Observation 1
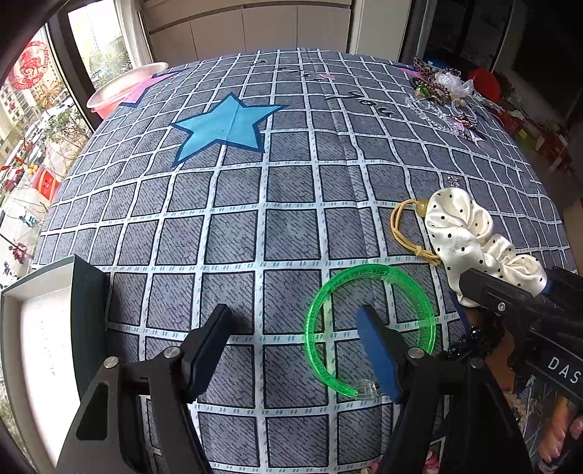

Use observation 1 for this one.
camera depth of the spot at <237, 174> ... 16 centimeters
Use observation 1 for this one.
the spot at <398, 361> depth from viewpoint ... 7 centimeters
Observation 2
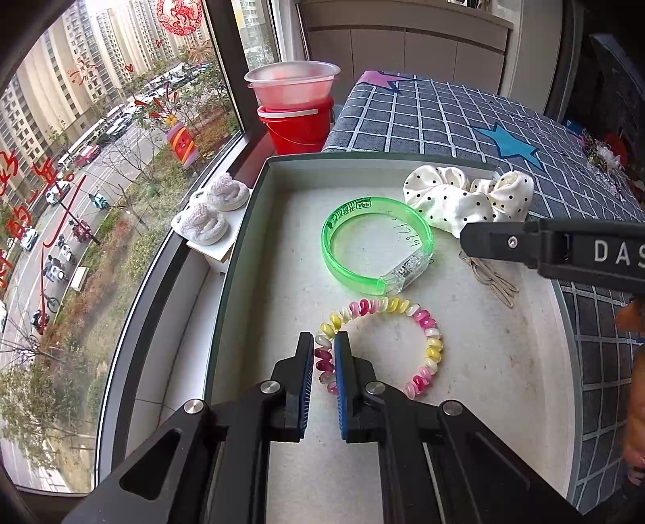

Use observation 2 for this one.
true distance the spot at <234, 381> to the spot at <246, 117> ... 123 centimeters
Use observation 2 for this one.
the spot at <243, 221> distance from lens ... 15 centimeters
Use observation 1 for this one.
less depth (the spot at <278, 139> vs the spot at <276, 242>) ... the spot at <276, 242>
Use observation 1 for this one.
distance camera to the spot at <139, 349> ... 11 centimeters
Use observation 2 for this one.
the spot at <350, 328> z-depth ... 14 centimeters
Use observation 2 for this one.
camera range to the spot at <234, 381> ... 12 centimeters
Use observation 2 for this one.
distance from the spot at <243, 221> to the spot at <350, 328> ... 10 centimeters
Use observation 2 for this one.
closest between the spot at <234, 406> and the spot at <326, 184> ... the spot at <234, 406>
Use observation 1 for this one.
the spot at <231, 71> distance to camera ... 27 centimeters
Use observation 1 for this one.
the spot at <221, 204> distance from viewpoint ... 15 centimeters
